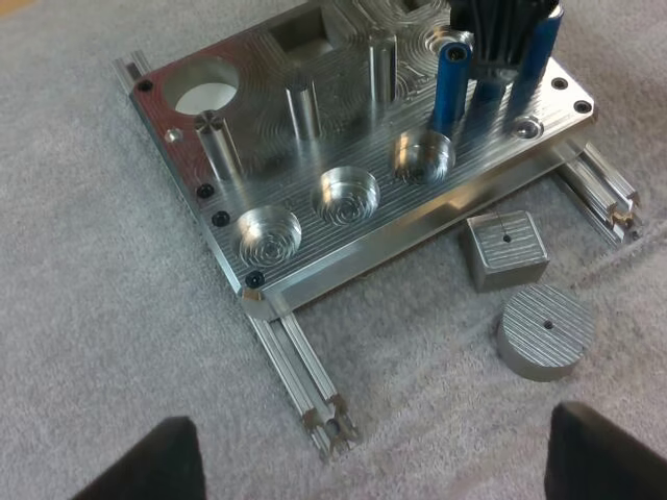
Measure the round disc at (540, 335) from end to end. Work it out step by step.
True span ≈ 5.1 cm
Edge pixels: (521, 375), (563, 292)
Span in pixels = √((563 − 521)² + (375 − 292)²) = 93 px
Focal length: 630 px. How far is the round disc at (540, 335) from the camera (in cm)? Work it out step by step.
Depth = focal length × true span ÷ span in pixels = 630 × 5.1 ÷ 93 = 34.5 cm
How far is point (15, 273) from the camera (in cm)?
40.5
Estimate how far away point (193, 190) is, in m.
0.36
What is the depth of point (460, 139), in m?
0.37
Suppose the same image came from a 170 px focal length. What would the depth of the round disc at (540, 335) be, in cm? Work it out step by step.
Depth = focal length × true span ÷ span in pixels = 170 × 5.1 ÷ 93 = 9.3 cm
